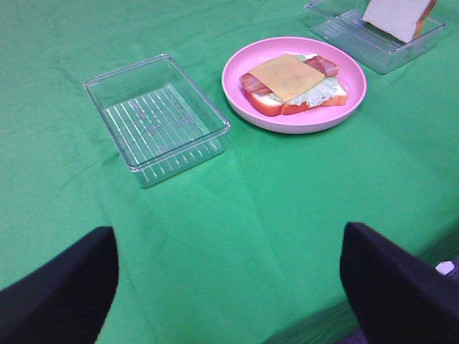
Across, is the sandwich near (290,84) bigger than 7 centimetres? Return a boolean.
True
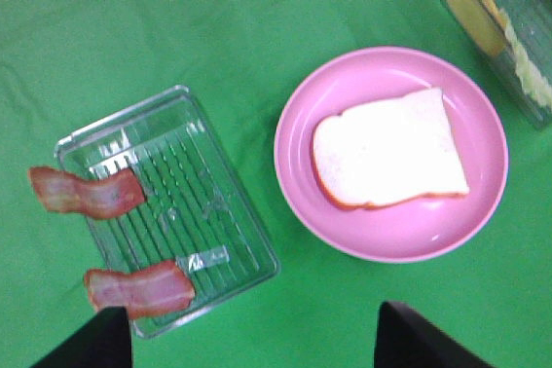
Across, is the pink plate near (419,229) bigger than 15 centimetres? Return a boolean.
True
